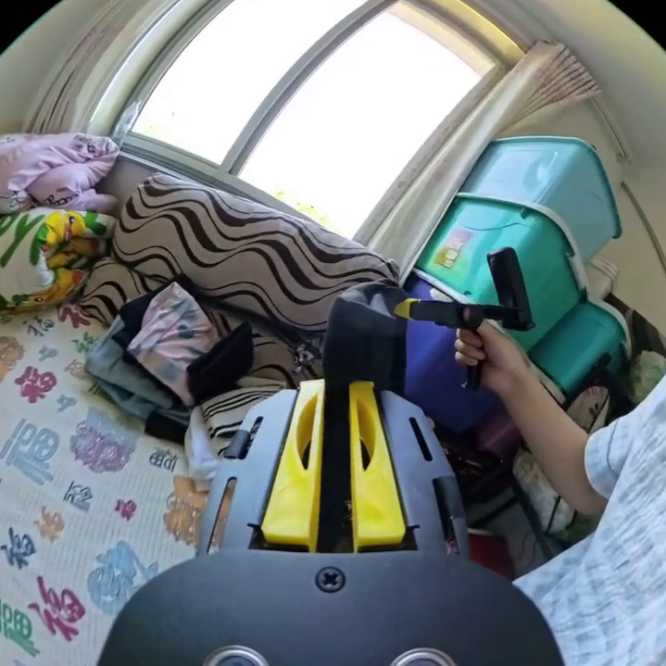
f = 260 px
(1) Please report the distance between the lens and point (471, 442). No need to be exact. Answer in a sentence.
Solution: The depth of point (471, 442) is 54 cm.
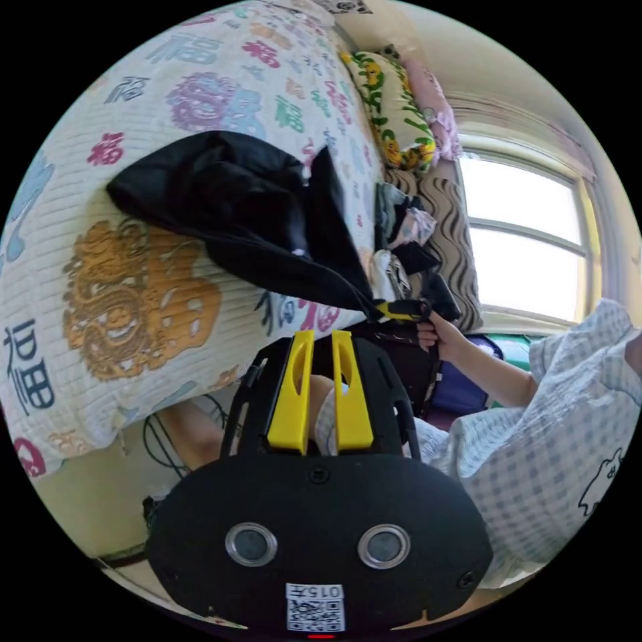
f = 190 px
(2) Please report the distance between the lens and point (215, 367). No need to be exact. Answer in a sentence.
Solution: The depth of point (215, 367) is 20 cm.
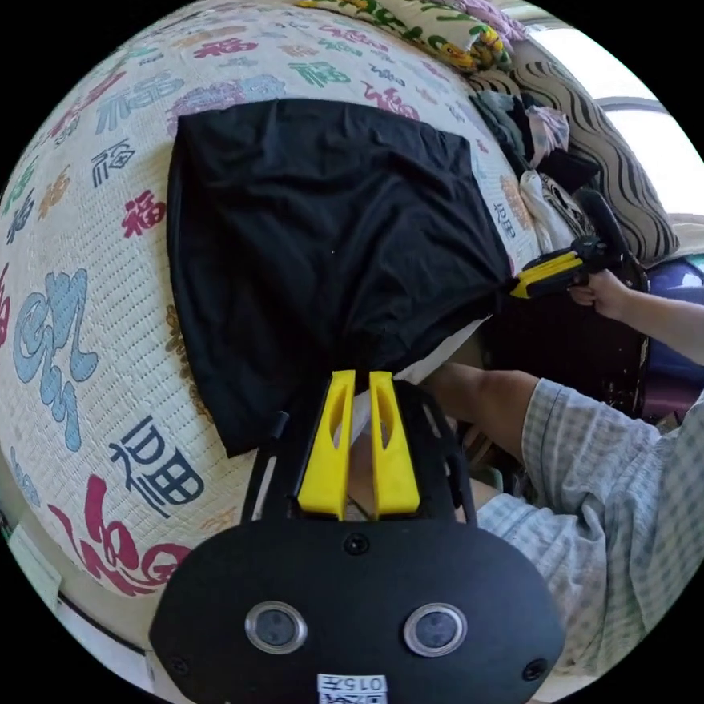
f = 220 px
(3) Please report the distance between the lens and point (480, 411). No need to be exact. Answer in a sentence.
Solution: The depth of point (480, 411) is 38 cm.
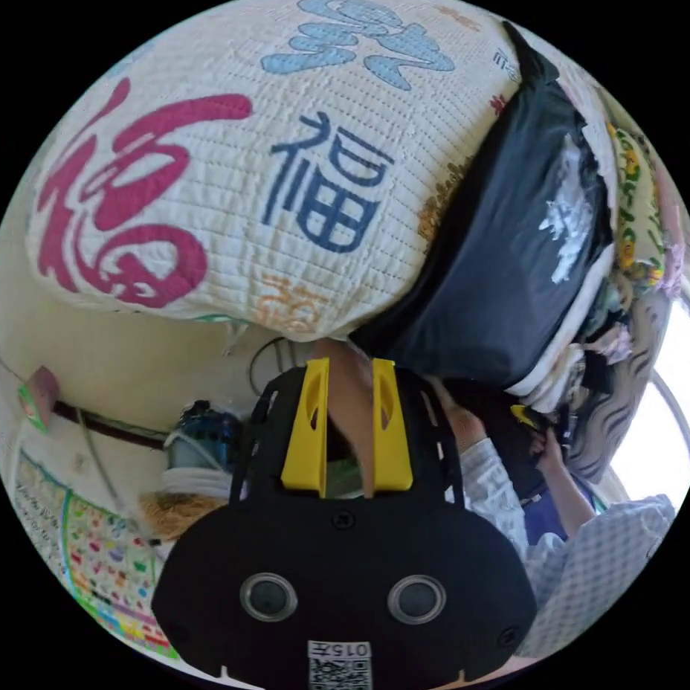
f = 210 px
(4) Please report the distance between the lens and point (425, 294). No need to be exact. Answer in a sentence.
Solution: The depth of point (425, 294) is 18 cm.
